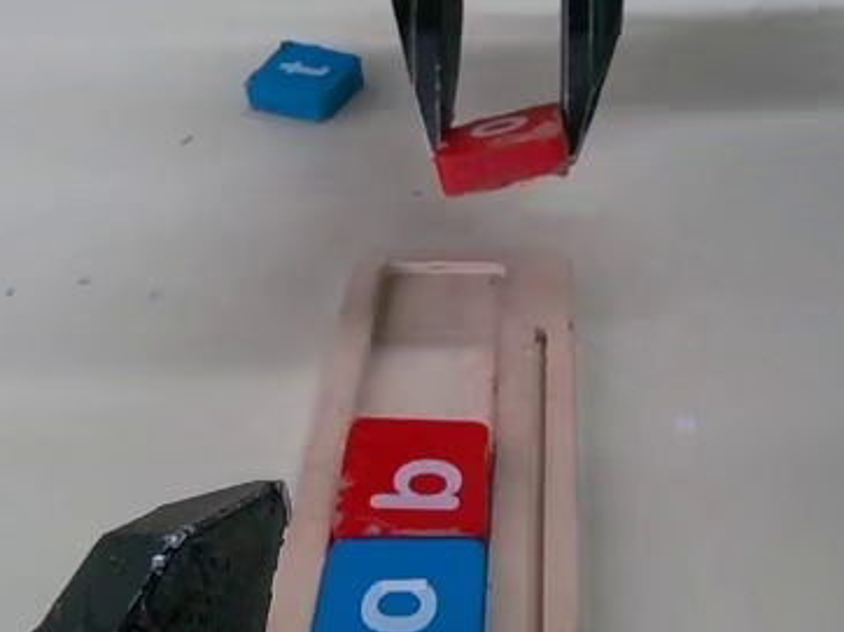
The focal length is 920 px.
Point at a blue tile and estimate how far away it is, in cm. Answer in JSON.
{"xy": [304, 80], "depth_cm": 29.9}
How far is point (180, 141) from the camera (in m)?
0.293
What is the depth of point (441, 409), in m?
0.212
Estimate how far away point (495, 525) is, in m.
0.189
